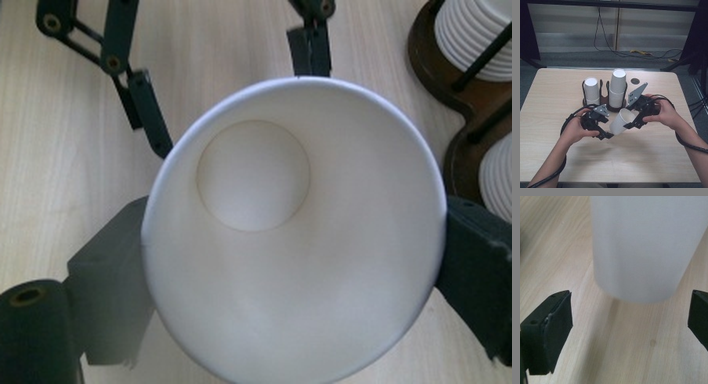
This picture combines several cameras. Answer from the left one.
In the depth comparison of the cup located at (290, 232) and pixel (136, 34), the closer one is the cup located at (290, 232).
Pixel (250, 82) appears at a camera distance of 0.24m.
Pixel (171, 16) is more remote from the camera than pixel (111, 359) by 0.19m.
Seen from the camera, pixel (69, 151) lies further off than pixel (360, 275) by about 0.13m.
